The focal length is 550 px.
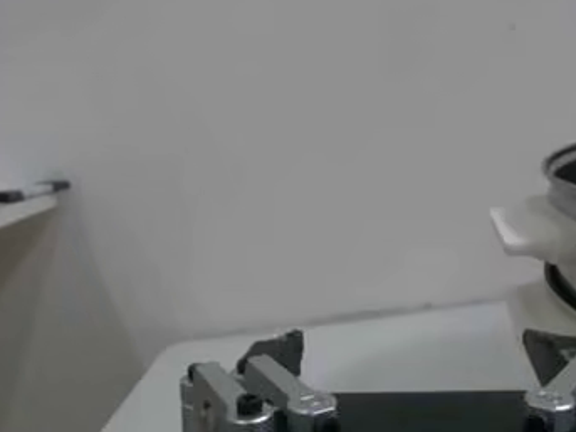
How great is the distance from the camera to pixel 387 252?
671 millimetres

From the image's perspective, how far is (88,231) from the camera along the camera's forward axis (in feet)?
2.381

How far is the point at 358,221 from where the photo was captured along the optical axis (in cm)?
66.7

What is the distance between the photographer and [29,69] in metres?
0.688

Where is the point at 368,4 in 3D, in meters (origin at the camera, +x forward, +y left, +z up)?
(0.604, -0.090, 0.235)

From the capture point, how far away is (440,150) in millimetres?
630

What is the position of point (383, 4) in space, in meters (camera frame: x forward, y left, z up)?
(0.601, -0.106, 0.235)

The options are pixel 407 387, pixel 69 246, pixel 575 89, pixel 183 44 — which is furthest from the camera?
pixel 69 246

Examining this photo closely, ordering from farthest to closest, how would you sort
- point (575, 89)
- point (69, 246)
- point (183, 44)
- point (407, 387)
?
point (69, 246), point (183, 44), point (575, 89), point (407, 387)

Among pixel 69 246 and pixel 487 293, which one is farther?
pixel 69 246

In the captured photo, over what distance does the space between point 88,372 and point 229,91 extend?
1.354 feet

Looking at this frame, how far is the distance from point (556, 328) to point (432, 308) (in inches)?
14.73

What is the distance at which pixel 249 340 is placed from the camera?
2.275 ft

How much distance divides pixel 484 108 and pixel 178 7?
1.190 ft

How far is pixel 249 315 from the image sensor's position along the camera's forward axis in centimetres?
72.0

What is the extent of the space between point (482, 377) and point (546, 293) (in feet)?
0.691

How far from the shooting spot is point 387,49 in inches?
24.11

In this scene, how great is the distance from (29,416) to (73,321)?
15.5 centimetres

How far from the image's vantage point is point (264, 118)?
2.152ft

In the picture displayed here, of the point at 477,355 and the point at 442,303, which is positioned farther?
the point at 442,303

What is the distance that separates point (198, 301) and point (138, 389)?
13.1 centimetres

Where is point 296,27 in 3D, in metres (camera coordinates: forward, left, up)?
(0.624, -0.011, 0.211)

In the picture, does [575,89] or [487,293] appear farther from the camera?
[487,293]
